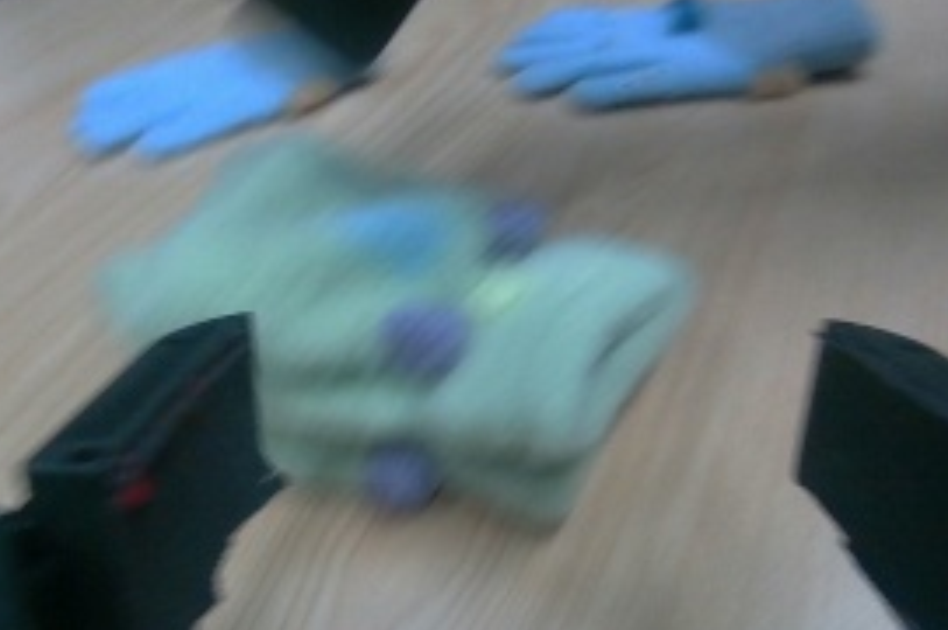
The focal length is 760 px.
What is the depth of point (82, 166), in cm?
29.9
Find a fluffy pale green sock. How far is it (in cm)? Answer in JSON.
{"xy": [460, 348], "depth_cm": 15.1}
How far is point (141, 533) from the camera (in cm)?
6.8
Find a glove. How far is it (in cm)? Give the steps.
Location: (687, 50)
Endpoints: (498, 65), (874, 32)
Size in pixels = √((874 - 498)² + (65 - 32)²) = 377 px
Actual size ≈ 13.8 cm
Depth = focal length · actual size / size in pixels = 760 · 13.8 / 377 = 27.8 cm
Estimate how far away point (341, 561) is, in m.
0.153
